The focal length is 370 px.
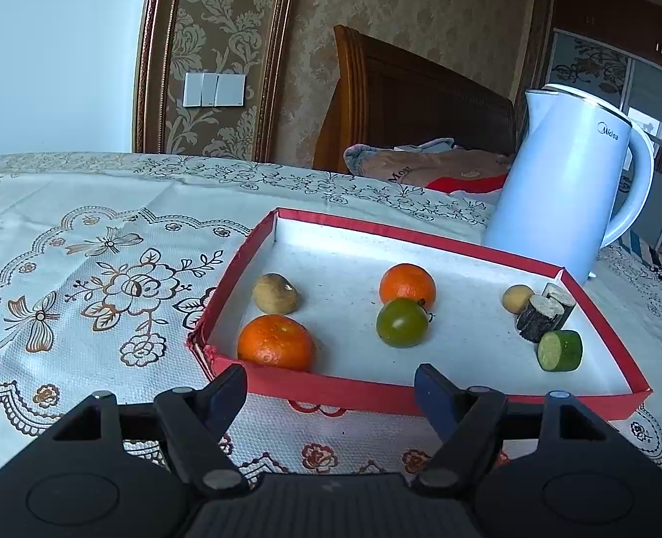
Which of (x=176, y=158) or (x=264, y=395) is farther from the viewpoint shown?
(x=176, y=158)

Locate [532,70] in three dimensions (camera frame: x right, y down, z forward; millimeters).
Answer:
(1614, -1613, 2319)

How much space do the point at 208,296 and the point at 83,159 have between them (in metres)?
0.481

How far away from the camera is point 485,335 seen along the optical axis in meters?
0.280

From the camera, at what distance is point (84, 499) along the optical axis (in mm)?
44

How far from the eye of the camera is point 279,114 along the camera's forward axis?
110.2cm

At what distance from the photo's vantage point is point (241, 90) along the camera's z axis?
91.3 cm

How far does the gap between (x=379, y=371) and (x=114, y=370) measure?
168mm

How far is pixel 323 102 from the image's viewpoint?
1197mm

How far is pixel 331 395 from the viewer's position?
190 mm

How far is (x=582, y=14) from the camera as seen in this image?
225.6 cm

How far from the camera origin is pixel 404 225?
1.521 ft

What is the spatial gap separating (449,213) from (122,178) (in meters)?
0.486

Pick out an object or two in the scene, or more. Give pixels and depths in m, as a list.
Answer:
- green cucumber chunk [560,351]: 0.233 m
- green tomato [402,322]: 0.239 m
- embroidered tablecloth [65,270]: 0.258 m
- small brown fruit [518,299]: 0.305 m
- orange [275,342]: 0.191 m
- white kettle [567,176]: 0.336 m

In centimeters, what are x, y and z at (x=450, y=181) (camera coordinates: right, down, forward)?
(37.9, -28.1, 111.2)

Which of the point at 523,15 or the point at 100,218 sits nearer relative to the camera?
the point at 100,218

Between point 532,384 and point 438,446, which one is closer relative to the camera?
point 438,446

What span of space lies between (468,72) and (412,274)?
200.6cm
